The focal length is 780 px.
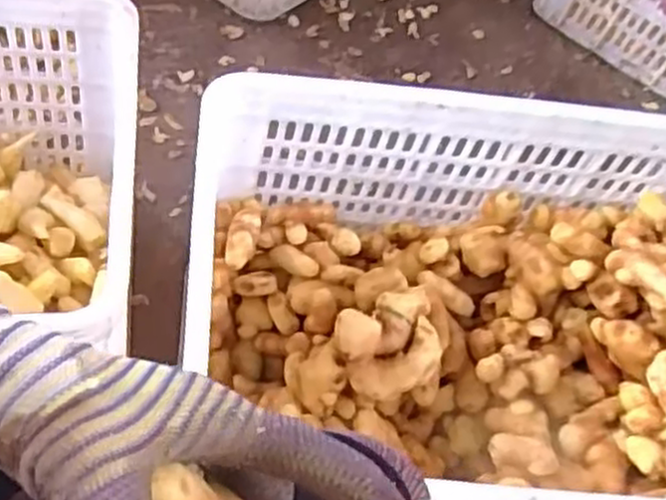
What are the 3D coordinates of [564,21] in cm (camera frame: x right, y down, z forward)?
(34.9, -35.4, 122.2)

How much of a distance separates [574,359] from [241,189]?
1.193 ft

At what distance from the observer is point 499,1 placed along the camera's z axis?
4.155ft

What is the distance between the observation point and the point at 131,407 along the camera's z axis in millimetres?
262

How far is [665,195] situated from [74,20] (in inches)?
23.88

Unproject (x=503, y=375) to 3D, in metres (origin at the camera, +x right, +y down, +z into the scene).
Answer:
(0.150, 0.112, 0.743)

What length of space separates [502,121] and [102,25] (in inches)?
15.06

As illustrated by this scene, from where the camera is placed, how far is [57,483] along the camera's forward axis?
237mm

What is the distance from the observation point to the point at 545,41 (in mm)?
1220

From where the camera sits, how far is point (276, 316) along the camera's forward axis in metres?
0.760

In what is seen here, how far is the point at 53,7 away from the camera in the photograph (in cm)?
68.4

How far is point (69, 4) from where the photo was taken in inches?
26.87

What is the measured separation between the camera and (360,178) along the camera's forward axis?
2.573 ft

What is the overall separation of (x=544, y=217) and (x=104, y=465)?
658 millimetres

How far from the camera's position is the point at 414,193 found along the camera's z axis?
0.810m

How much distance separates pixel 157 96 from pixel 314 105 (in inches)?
15.48

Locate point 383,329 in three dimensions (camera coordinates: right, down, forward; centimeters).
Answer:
(4.1, 6.7, 70.1)

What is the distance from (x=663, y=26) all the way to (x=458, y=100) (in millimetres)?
590
